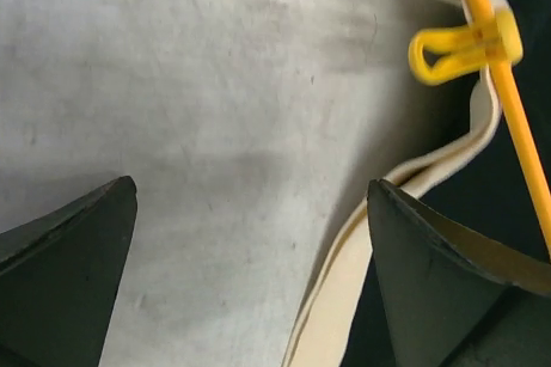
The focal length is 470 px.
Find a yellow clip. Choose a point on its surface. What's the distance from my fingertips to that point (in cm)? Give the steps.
Where the fingertips would meet: pixel (252, 187), depth ≈ 14.9 cm
Yellow clip: pixel (469, 47), depth ≈ 18.2 cm
Forward = object depth - fingertip depth = 18.2 - 14.9 = 3.3 cm
Right of the fingertips ≈ 8.3 cm
Down from the fingertips ≈ -5.1 cm
Total distance = √(forward² + right² + down²) = √(3.3² + 8.3² + (-5.1)²) = 10.3 cm
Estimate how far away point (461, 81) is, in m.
0.250
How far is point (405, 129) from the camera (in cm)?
23.8
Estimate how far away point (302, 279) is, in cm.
21.7
